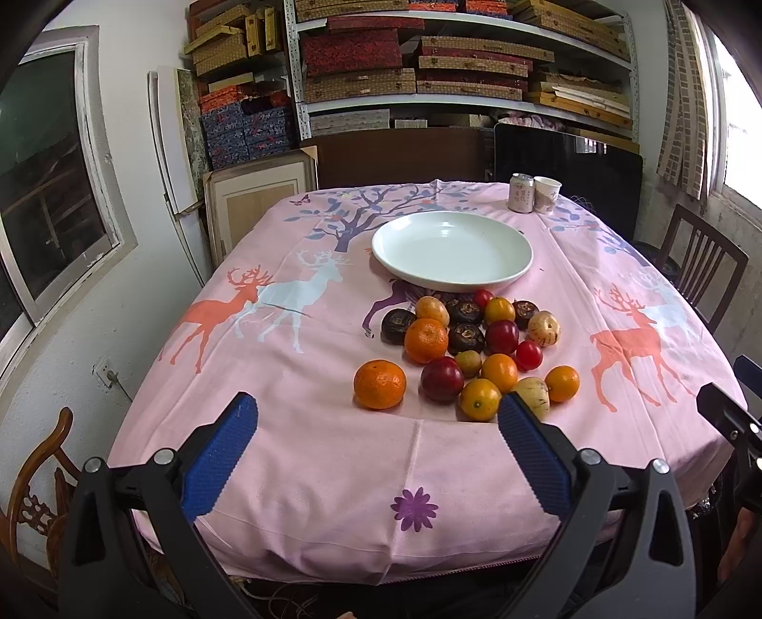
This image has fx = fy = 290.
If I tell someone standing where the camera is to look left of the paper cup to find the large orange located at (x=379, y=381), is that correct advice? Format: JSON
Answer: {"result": "yes"}
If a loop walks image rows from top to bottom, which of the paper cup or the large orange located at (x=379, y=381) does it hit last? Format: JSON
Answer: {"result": "the large orange"}
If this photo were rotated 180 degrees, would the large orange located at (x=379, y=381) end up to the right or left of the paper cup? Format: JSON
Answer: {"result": "right"}
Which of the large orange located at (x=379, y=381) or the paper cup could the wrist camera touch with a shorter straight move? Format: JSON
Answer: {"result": "the large orange"}
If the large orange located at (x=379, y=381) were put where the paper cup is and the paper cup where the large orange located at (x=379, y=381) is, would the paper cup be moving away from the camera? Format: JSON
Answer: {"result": "no"}
